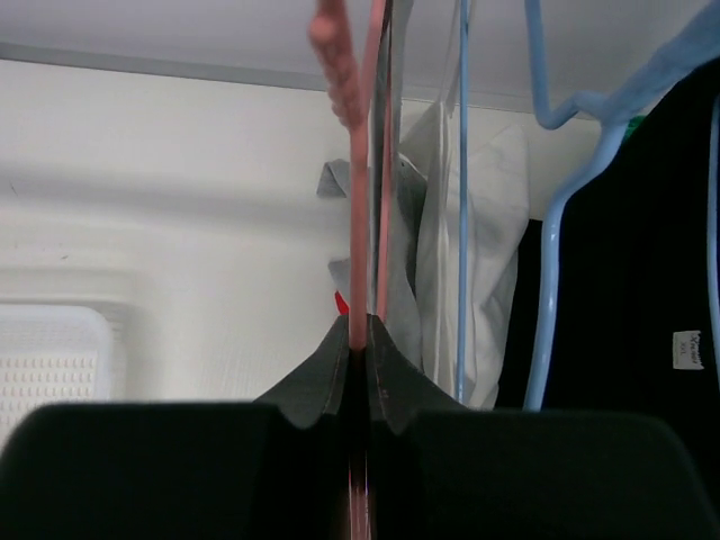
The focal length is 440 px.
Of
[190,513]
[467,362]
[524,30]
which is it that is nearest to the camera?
[190,513]

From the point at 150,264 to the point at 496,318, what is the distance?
15.71 inches

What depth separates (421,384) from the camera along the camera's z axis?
0.09 m

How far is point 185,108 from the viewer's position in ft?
1.85

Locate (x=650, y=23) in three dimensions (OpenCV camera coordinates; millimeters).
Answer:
(292, -255, 439)

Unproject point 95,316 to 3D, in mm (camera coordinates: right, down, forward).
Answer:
(-248, 38, 406)

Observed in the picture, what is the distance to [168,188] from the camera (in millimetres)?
542

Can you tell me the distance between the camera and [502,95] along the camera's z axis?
56.6 centimetres

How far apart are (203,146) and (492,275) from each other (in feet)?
1.27

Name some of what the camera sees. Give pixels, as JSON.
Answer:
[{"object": "pink hanger", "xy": [358, 203]}, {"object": "blue hanger", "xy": [462, 225]}]

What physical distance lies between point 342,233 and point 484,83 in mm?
264

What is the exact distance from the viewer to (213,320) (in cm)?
50.8

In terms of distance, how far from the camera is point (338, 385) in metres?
0.09

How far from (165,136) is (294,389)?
563 millimetres

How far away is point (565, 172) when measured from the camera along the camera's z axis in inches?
21.36

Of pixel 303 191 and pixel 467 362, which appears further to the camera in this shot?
pixel 303 191

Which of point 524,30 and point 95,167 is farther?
point 95,167

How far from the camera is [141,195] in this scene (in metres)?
0.54
